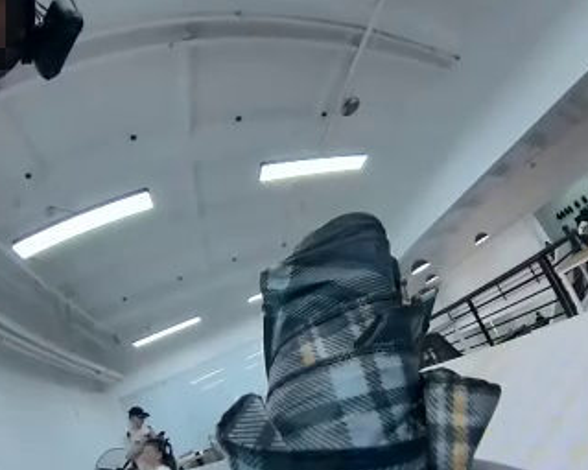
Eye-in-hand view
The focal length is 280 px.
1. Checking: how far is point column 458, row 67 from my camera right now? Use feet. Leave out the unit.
10.4
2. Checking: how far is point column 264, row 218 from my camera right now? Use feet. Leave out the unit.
16.9
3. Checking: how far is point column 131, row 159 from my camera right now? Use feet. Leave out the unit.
10.3
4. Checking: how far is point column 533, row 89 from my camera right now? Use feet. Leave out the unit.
7.8
